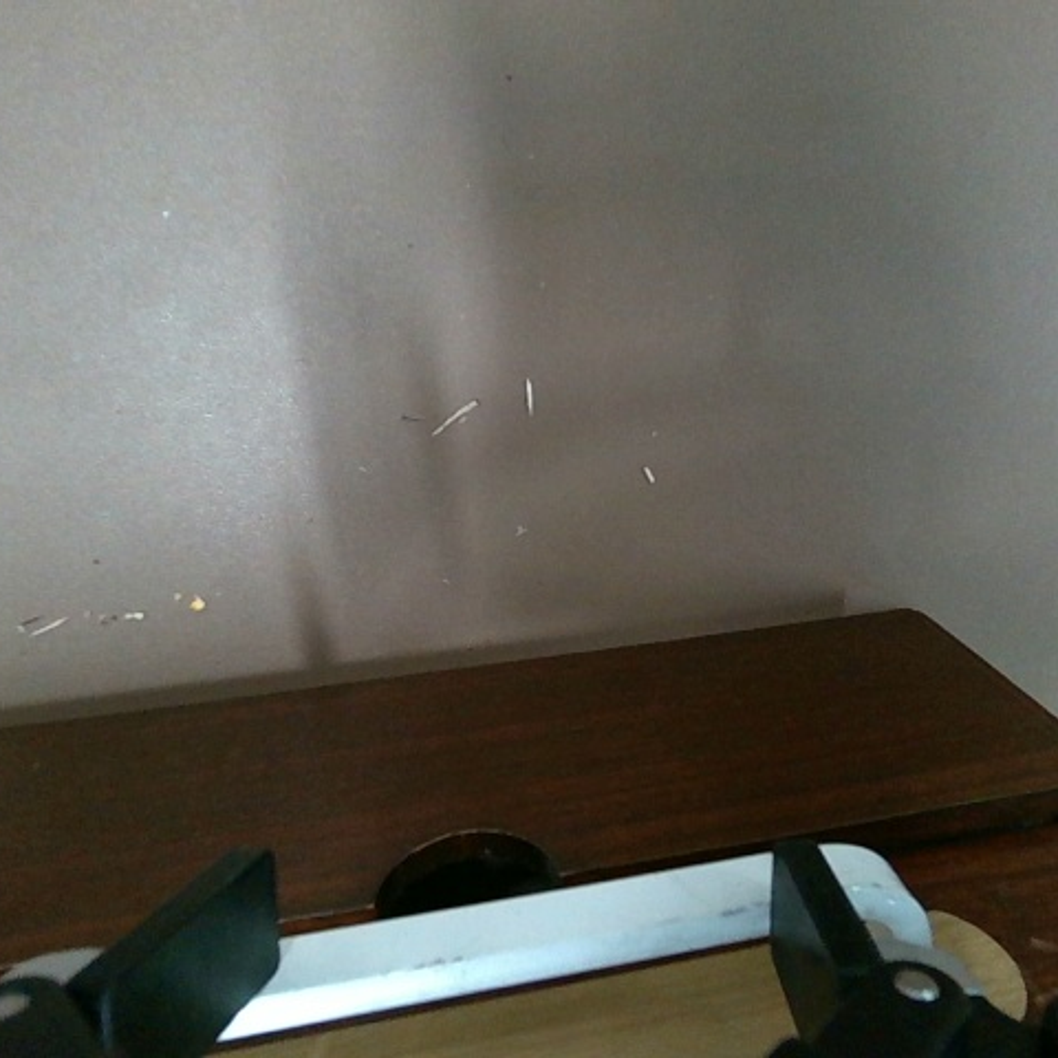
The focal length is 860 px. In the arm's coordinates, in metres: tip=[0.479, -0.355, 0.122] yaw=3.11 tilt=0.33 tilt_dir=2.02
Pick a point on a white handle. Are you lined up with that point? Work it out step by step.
White handle: pixel (567, 929)
Spot straight below the gripper: (519, 861)
Error right in the picture ≈ 0.007 m
Error up in the picture ≈ 0.002 m
Picture right, in the arm's axes = (cos(yaw), sin(yaw)) = (cos(3.11), sin(3.11)) = (-1.000, 0.032)
Picture up, in the arm's axes = (-sin(yaw), cos(yaw)) = (-0.032, -1.000)
Move = error right × picture right + error up × picture up = 0.007 × (-1.000, 0.032) + 0.002 × (-0.032, -1.000) = (-0.007, -0.002) m
New position = tip + move = (0.479, -0.355) + (-0.007, -0.002) = (0.472, -0.357) m
Length of the move = √((-0.007)² + (-0.002)²) = 0.007 m
Lined up (within 0.02 m)? 0.007 < 0.02, so yes
